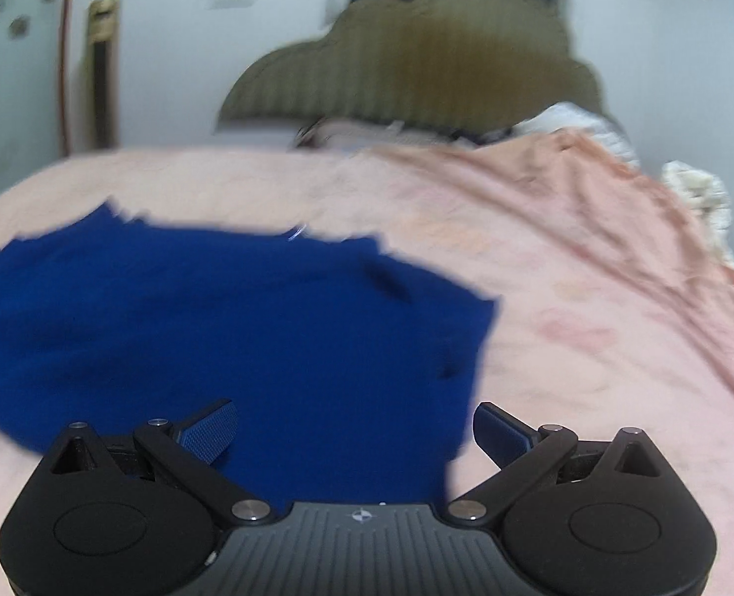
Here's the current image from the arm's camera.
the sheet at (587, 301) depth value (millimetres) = 309
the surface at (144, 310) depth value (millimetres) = 217
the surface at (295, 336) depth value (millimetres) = 217
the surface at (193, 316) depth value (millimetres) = 221
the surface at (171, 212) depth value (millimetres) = 372
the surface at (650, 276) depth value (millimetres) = 353
